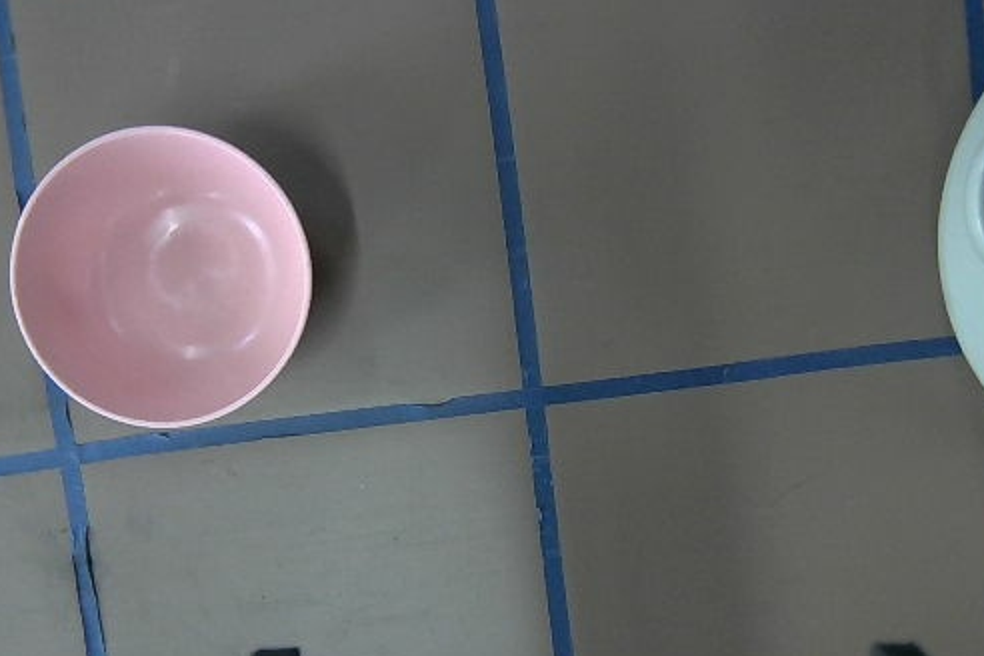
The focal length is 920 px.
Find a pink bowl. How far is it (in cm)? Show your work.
Position in the image: (163, 257)
Edges: (11, 277), (311, 277)
Span in the image = 311 − 11 = 300 px
Actual span ≈ 13.5 cm
Distance from the camera = focal length × actual span / span in the image = 920 × 13.5 / 300 = 41.4 cm
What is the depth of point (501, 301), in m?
0.469
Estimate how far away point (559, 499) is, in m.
0.476
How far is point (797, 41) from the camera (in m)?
0.461
